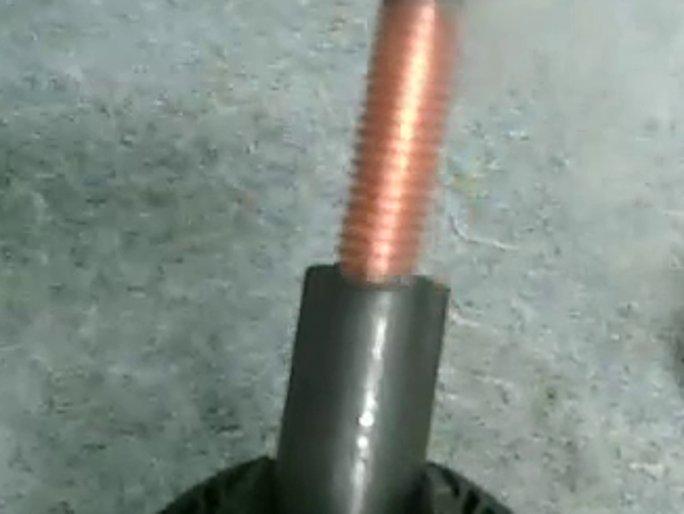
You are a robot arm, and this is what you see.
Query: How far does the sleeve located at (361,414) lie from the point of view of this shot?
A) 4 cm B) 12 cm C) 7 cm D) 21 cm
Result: B)
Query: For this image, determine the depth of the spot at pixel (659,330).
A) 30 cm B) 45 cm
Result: A)
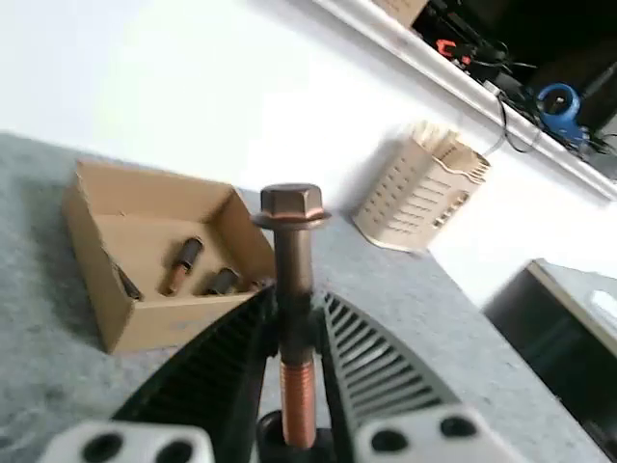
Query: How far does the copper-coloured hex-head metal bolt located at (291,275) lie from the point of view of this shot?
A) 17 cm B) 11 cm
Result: B)
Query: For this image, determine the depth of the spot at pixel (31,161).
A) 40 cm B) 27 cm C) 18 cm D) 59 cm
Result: A)
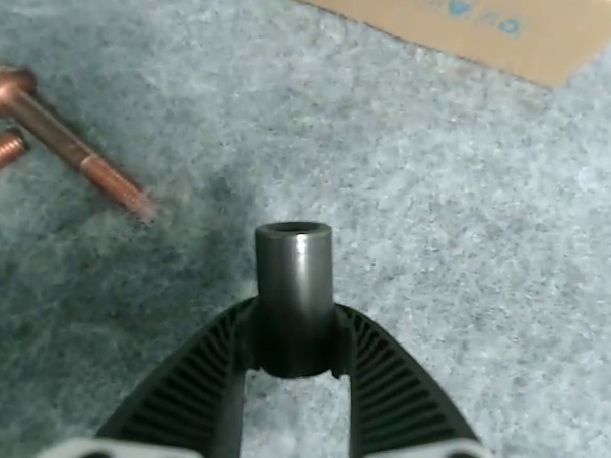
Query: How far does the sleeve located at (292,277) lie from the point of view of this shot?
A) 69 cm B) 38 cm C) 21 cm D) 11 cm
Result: D)
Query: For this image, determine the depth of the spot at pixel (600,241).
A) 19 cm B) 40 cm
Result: A)
